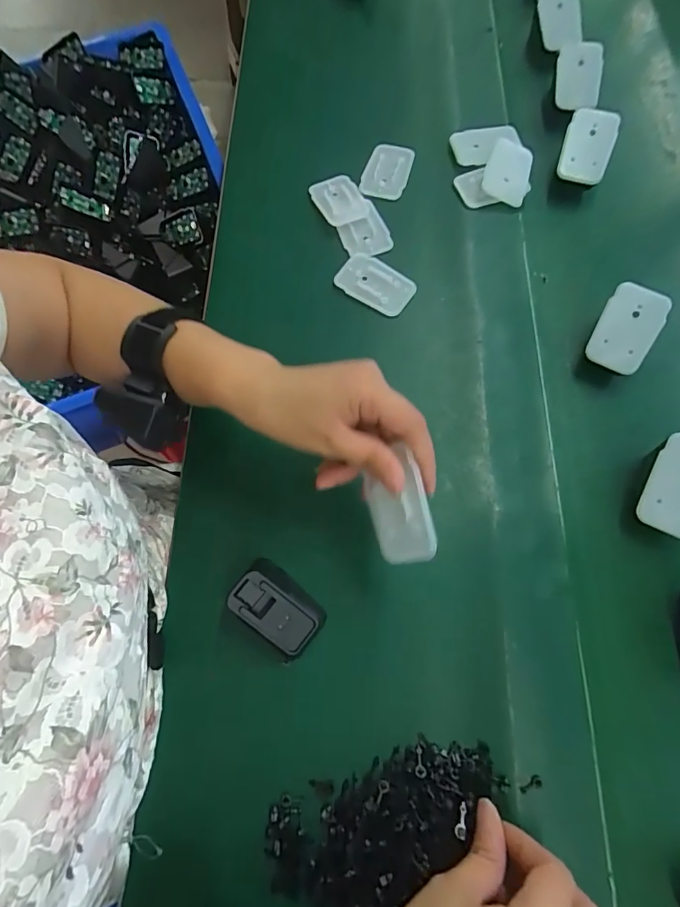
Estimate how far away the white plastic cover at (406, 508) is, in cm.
26.3
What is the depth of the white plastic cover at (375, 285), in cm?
40.6
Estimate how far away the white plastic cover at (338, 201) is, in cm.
43.8
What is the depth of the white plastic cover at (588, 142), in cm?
41.3
